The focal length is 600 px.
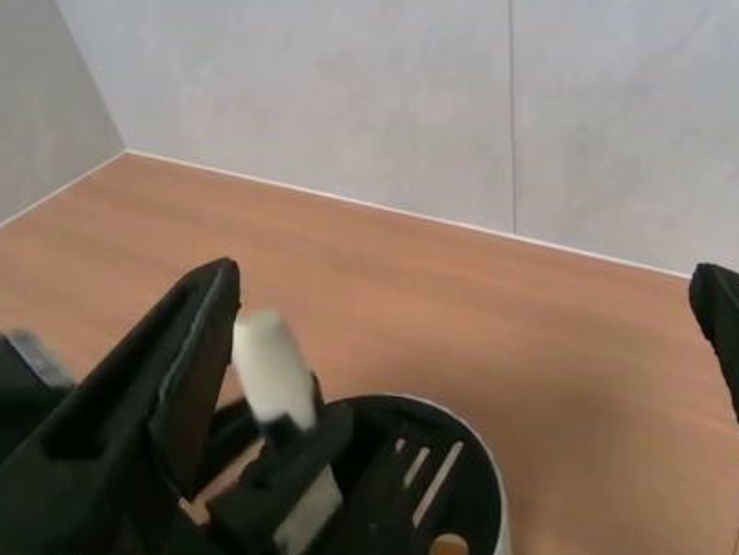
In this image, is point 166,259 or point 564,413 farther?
point 166,259

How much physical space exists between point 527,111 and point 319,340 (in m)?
0.351

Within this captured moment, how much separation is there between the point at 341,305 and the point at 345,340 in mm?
68

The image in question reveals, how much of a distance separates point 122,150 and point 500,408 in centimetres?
89.9

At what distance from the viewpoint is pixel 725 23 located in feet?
1.592

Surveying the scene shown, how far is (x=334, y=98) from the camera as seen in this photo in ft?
2.600

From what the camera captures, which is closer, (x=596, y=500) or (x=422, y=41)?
(x=596, y=500)

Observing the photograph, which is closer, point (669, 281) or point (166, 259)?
point (669, 281)

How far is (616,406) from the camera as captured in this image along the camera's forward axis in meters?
0.565

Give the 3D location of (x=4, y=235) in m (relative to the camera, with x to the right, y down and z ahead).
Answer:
(-0.598, -0.069, 1.046)

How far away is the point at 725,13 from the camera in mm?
482

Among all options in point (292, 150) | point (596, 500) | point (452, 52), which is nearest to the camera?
point (596, 500)

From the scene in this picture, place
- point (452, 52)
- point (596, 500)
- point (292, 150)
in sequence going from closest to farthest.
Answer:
point (596, 500)
point (452, 52)
point (292, 150)

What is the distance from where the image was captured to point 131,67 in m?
1.017

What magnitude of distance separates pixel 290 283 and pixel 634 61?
0.495 metres

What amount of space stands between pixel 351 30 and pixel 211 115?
33.8 cm

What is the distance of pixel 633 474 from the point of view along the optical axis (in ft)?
1.654

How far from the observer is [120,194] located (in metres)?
1.079

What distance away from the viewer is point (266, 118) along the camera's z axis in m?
0.892

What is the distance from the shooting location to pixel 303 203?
929mm

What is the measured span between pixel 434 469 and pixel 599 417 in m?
0.309

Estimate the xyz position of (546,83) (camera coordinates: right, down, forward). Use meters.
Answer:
(0.182, -0.199, 0.610)

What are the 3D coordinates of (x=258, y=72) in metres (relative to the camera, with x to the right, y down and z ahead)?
(-0.150, -0.281, 0.848)
